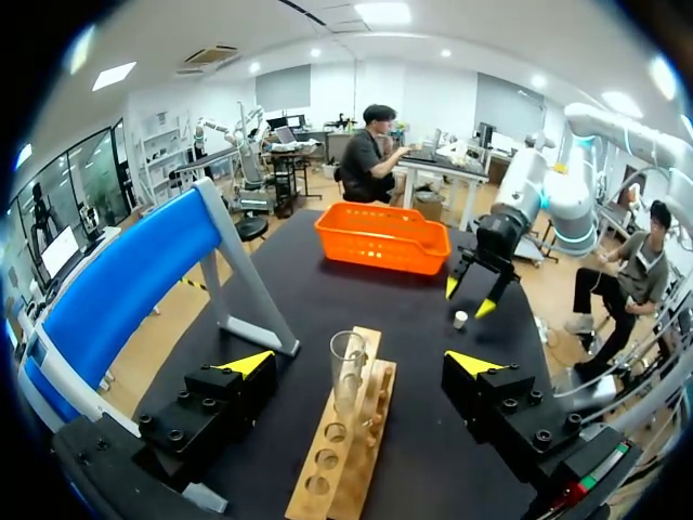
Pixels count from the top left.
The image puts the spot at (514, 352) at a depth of 33.2 centimetres.
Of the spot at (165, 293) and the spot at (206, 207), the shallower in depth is the spot at (165, 293).
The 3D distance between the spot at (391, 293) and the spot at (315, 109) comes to 555.7 centimetres.
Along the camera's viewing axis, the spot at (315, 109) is 435.4 centimetres out.
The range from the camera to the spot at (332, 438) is 18.0 centimetres.
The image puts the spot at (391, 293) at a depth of 45.5 centimetres.
